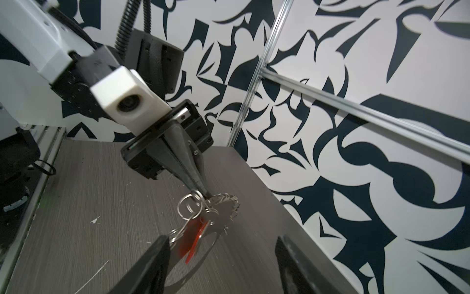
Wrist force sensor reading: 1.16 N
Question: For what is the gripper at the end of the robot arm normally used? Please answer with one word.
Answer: Grasping

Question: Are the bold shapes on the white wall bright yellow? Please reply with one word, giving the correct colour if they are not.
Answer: Black

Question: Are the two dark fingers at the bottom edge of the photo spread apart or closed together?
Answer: Spread apart

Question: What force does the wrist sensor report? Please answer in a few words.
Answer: 1.16 N

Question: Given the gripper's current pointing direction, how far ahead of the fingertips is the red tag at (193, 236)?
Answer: Roughly 4.0 cm

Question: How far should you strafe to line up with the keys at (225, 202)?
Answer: 0.3 cm to the right

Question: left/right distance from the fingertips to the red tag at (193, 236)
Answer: 2.7 cm to the left

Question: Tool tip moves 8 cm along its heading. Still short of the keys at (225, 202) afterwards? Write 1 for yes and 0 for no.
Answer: 0

